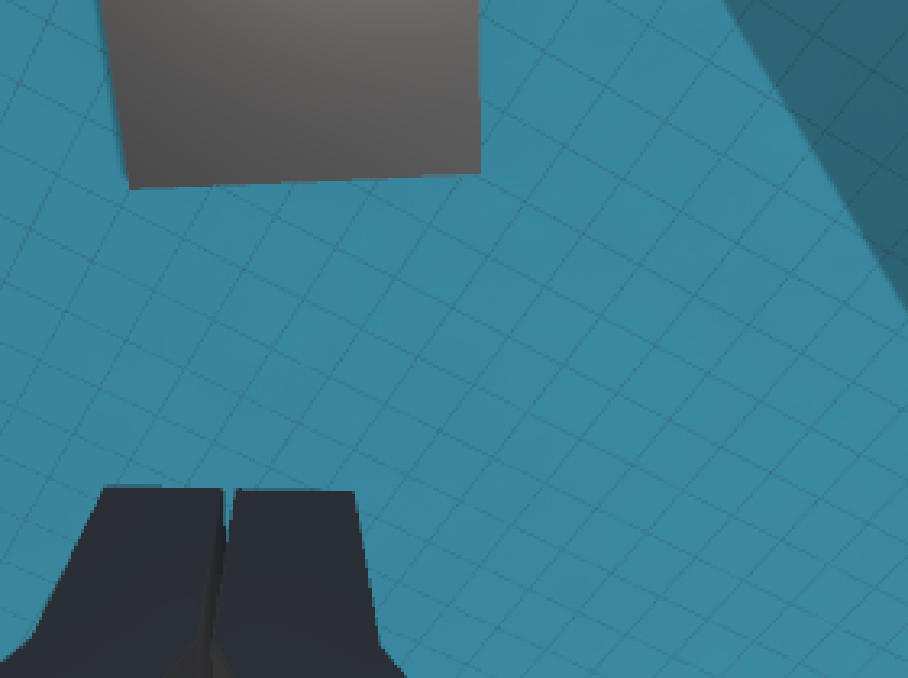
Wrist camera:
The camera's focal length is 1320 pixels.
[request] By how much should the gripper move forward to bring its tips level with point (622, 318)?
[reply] Approximately 19.5 cm.
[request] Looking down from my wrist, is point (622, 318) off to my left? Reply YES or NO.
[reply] NO.
